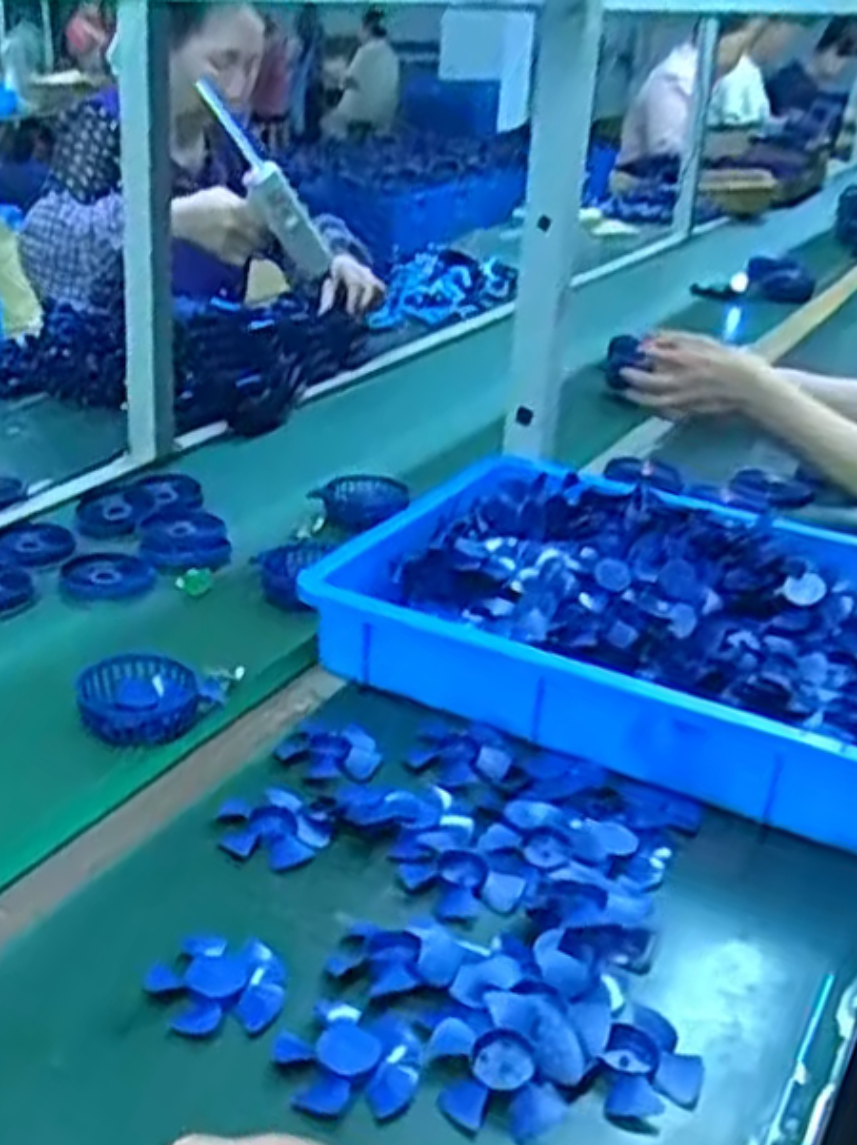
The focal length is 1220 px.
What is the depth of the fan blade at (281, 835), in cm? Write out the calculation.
Edge pixels: (216, 824), (329, 824)
Physical span ≈ 7.2 cm
Apparent span = 329 - 216 = 113 px
Depth = focal length · physical span / apparent span = 1220 · 7.2 / 113 = 77.7 cm
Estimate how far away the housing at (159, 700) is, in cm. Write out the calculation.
Edge pixels: (75, 698), (224, 698)
Physical span ≈ 11.0 cm
Apparent span = 224 - 75 = 149 px
Depth = focal length · physical span / apparent span = 1220 · 11.0 / 149 = 90.1 cm
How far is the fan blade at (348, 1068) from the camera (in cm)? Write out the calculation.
Edge pixels: (272, 1061), (424, 1061)
Physical span ≈ 7.6 cm
Apparent span = 424 - 272 = 152 px
Depth = focal length · physical span / apparent span = 1220 · 7.6 / 152 = 61.0 cm
